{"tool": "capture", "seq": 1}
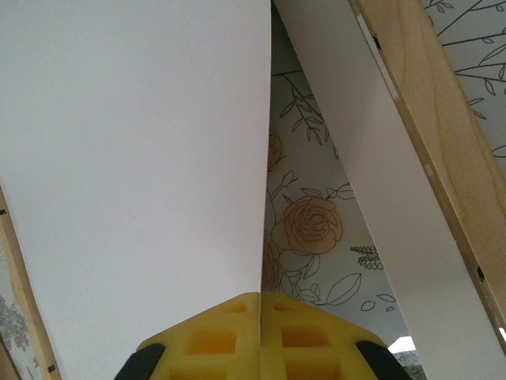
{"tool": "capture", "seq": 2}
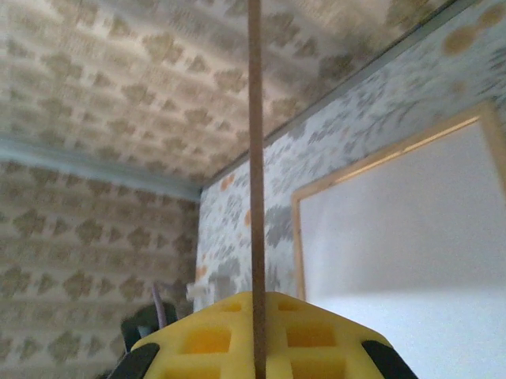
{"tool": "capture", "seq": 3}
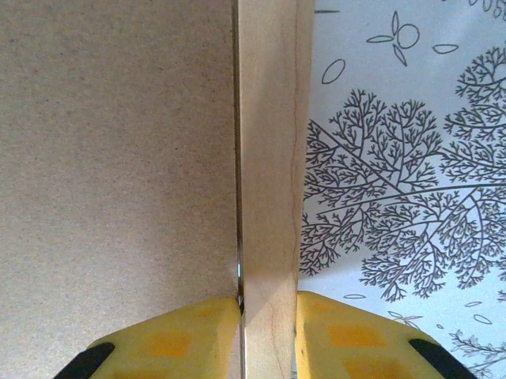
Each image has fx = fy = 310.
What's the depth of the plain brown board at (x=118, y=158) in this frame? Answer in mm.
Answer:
78
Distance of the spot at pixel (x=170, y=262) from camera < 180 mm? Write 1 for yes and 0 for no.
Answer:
1
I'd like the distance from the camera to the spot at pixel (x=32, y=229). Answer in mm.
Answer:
81
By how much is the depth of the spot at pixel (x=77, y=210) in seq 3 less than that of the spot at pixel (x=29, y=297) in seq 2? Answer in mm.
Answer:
634
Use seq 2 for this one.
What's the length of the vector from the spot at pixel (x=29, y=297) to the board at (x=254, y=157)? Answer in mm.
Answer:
881
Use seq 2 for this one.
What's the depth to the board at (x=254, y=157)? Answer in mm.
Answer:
61
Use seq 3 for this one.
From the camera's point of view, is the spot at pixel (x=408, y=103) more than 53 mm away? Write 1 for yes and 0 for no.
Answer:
1
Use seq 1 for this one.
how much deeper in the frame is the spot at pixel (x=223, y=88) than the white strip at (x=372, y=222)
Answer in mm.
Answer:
24
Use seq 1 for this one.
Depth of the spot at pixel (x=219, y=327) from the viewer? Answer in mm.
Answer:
71
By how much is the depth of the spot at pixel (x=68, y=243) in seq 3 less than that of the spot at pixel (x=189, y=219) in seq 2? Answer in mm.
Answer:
937
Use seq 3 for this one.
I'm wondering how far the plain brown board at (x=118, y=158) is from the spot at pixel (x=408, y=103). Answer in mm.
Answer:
78
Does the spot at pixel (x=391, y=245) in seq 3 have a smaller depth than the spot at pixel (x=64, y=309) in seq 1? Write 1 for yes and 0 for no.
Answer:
1
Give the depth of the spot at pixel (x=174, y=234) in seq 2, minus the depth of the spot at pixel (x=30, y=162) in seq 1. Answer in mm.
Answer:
730
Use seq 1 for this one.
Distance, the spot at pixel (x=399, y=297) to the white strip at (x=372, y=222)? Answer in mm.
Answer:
31
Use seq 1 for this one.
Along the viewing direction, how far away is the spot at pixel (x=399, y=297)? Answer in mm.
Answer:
119
